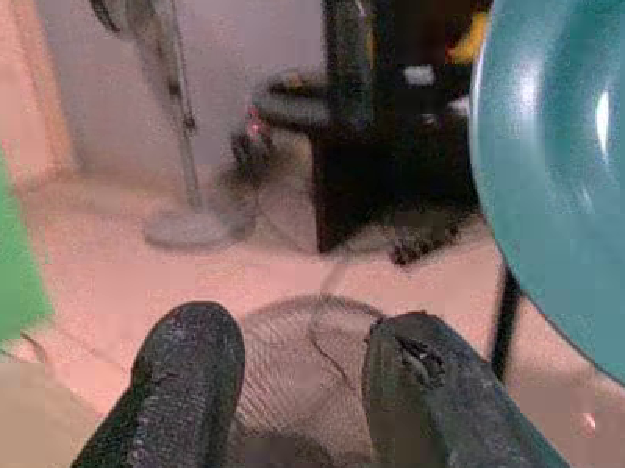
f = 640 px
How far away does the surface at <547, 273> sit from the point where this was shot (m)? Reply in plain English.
Close to 0.191 meters.
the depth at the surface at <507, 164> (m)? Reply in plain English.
Depth: 0.209 meters.
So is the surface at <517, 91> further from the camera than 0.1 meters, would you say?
Yes
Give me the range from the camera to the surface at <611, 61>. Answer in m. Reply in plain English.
0.218 meters, roughly.
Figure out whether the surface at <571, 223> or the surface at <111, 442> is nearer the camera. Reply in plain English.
The closer one is the surface at <111, 442>.
